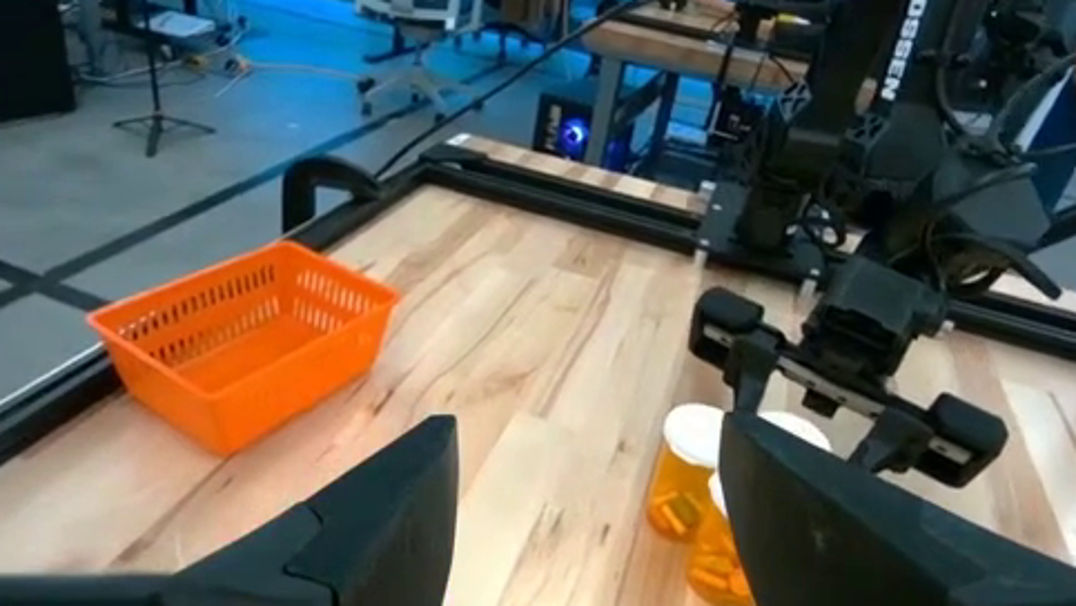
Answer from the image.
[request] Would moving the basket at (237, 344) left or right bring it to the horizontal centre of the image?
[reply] right
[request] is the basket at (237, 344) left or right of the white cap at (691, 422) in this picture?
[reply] left
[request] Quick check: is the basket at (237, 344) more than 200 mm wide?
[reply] no
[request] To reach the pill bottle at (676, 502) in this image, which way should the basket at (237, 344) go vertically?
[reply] down
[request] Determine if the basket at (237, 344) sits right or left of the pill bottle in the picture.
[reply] left
